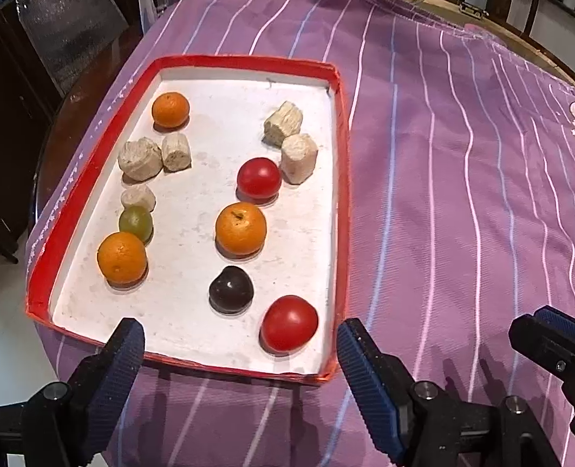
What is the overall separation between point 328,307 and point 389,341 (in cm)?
4.7

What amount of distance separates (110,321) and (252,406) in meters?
0.11

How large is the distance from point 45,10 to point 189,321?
662mm

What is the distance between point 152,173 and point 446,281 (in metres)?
0.25

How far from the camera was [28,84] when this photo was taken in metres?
0.46

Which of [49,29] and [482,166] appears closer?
[482,166]

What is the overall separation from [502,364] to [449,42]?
0.49 metres

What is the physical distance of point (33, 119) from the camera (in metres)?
0.89

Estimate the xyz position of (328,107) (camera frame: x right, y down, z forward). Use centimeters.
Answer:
(4.4, -12.6, 32.0)

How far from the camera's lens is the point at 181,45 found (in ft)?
1.16

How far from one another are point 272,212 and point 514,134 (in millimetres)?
319

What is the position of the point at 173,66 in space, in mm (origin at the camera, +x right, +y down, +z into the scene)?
(-123, -190, 325)

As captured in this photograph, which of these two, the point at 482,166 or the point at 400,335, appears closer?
the point at 400,335

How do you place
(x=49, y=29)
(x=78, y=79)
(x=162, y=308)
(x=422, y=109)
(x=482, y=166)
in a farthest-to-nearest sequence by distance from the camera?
(x=49, y=29) → (x=78, y=79) → (x=422, y=109) → (x=482, y=166) → (x=162, y=308)

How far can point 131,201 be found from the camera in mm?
227

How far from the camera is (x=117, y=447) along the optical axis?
17.2 cm

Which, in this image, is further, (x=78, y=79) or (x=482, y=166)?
(x=78, y=79)

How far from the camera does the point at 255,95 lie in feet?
1.06

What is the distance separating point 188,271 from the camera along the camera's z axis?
0.723 feet

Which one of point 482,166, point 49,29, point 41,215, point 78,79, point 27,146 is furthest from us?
point 27,146

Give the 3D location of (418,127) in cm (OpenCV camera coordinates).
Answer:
(13.5, -10.5, 30.5)

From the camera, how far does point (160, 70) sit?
32.7cm

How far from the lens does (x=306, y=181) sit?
26.8 cm
